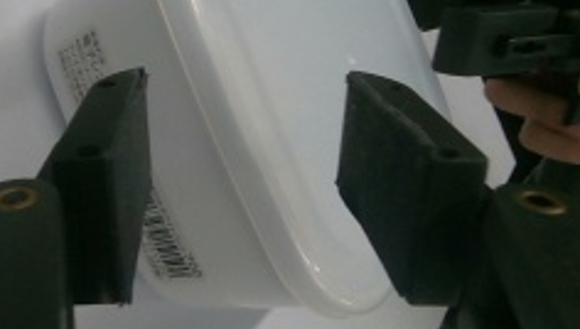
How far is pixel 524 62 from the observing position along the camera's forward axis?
7.79 inches

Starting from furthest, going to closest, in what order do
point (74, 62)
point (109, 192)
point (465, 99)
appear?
point (465, 99)
point (74, 62)
point (109, 192)

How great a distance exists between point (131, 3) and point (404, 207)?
71mm

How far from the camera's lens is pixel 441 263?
8.7 cm

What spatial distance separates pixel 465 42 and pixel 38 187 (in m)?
0.153

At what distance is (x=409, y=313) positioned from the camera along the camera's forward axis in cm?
29.5

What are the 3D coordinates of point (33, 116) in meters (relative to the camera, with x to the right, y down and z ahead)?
(-0.069, -0.013, 0.135)

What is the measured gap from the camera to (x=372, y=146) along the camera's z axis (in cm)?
9.8

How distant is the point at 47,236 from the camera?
0.064 metres

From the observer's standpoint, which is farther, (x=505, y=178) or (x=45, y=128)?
(x=505, y=178)

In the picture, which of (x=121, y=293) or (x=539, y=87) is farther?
(x=539, y=87)

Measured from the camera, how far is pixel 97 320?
0.139 meters

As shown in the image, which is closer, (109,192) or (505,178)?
(109,192)

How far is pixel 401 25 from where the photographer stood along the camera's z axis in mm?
193

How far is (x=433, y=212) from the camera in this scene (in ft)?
0.276

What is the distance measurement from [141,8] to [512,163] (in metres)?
0.486

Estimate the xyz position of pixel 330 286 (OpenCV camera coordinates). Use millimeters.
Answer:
(8, 26, 119)

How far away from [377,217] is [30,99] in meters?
0.097

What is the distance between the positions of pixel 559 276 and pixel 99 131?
64 mm

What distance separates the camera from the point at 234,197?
11.9 centimetres

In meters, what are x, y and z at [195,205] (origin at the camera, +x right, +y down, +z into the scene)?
(-0.023, 0.010, 0.126)

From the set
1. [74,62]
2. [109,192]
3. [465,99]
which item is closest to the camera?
[109,192]

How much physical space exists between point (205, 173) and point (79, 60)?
0.146 ft
